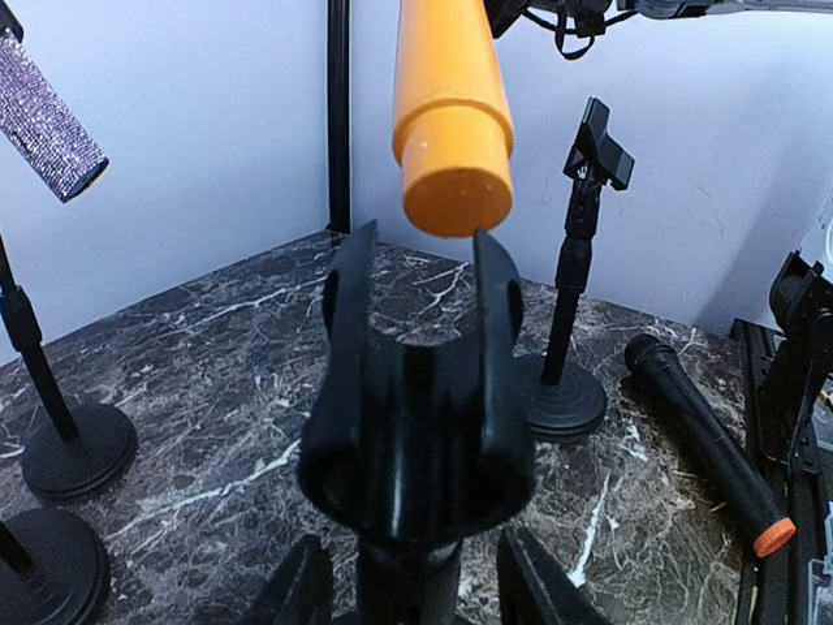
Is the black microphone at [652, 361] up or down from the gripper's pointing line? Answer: Move down.
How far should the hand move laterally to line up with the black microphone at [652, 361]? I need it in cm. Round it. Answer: Around 22 cm to the right.
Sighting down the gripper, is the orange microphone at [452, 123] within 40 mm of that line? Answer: No
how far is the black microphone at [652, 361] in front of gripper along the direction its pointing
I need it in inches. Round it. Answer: Roughly 10 in.
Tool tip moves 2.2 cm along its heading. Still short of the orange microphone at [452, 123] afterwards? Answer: Yes
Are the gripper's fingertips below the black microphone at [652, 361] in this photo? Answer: Yes.
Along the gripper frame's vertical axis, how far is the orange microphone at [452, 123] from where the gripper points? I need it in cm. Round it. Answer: It's 9 cm up.
